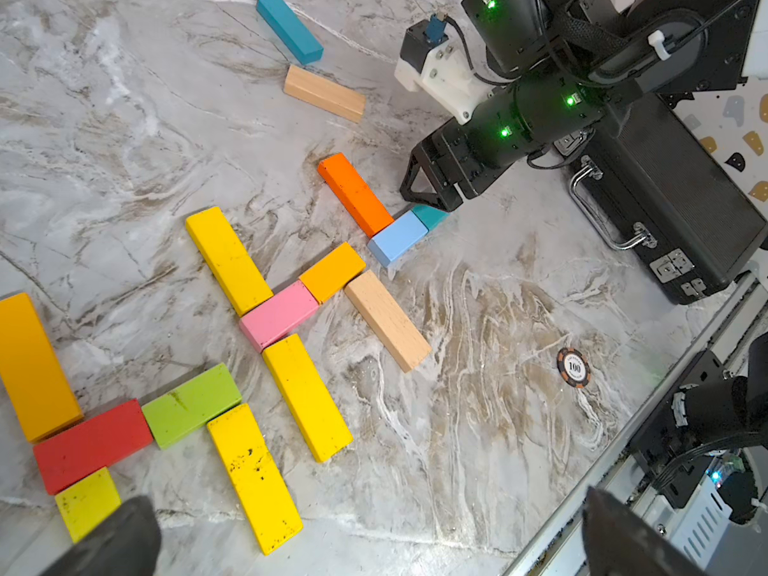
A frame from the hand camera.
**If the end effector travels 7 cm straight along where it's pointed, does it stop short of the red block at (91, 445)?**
yes

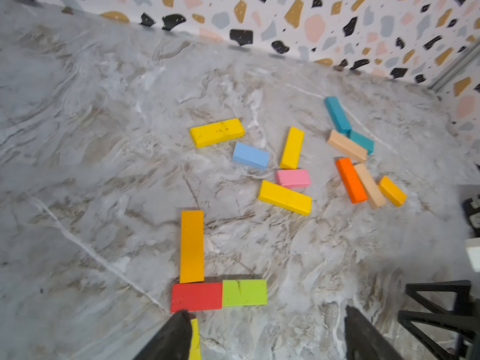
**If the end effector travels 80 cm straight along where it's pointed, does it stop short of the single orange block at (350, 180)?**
no

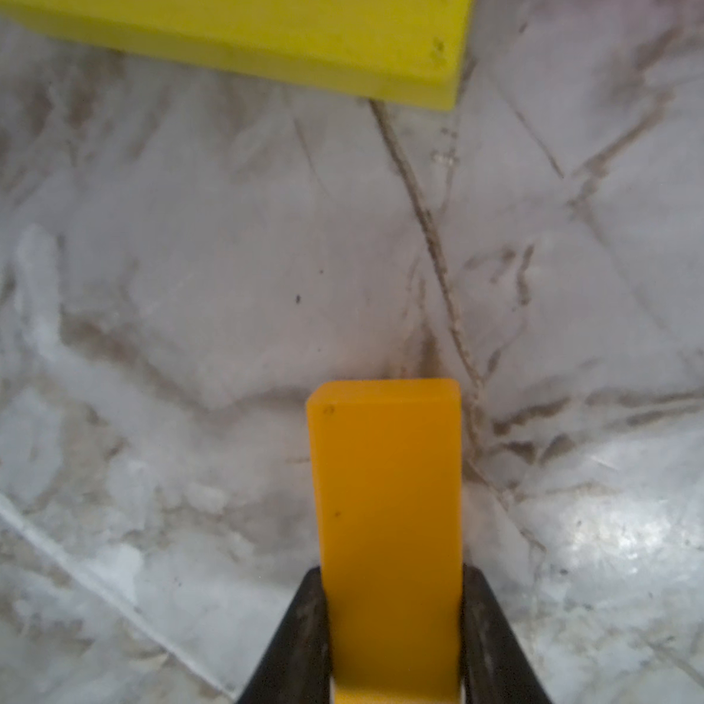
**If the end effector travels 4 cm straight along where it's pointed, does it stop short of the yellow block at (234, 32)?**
no

